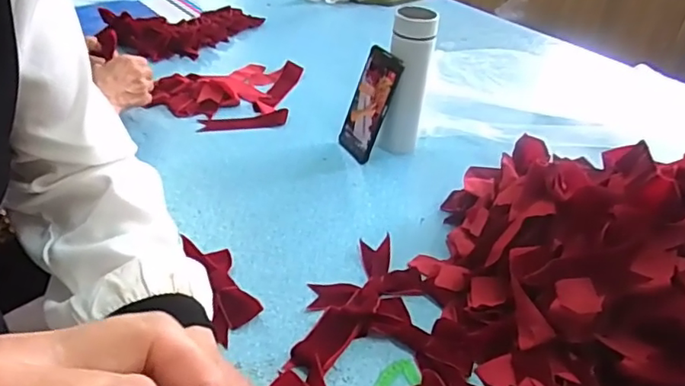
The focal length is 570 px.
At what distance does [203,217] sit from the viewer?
29.45 inches

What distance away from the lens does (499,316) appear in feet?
2.005

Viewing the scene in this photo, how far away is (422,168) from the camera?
2.910ft

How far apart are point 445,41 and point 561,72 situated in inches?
14.14

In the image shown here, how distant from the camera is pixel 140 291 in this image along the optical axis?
312mm

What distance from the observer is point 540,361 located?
1.894ft

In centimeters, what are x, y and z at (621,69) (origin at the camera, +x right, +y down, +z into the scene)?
(53.0, -23.6, 108.6)

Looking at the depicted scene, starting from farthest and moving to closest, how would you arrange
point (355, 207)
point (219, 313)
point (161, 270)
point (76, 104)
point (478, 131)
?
1. point (478, 131)
2. point (355, 207)
3. point (219, 313)
4. point (76, 104)
5. point (161, 270)

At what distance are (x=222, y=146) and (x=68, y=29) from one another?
542mm

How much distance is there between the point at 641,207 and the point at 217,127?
659mm

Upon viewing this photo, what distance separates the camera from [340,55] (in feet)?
4.082

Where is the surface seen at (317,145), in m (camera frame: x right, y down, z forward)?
(-0.041, -0.078, 0.923)

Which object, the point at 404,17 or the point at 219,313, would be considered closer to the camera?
the point at 219,313

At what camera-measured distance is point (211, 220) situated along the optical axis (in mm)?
744

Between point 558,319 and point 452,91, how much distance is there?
0.578m

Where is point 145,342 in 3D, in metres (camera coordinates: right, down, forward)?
(-0.068, 0.051, 0.192)

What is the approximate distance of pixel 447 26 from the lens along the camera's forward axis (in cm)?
150.5

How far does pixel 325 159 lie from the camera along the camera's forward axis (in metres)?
0.891

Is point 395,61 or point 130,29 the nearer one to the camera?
point 395,61

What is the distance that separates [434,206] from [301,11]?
2.873 feet

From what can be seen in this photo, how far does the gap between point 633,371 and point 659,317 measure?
64 millimetres

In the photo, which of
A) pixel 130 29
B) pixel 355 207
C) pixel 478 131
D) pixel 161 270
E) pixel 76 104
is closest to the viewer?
pixel 161 270

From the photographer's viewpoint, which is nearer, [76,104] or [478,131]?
[76,104]
